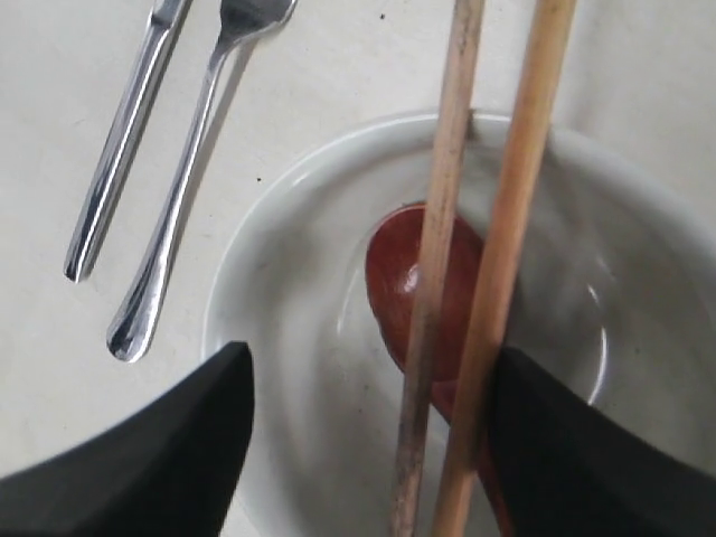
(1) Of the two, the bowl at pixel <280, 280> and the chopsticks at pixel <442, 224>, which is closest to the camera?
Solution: the chopsticks
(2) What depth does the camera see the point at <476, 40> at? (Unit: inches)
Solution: around 4.2in
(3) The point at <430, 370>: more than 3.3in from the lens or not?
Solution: yep
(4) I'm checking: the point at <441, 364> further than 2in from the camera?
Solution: yep
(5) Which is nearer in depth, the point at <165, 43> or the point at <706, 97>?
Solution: the point at <706, 97>
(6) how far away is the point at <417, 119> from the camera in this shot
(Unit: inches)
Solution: around 4.7in
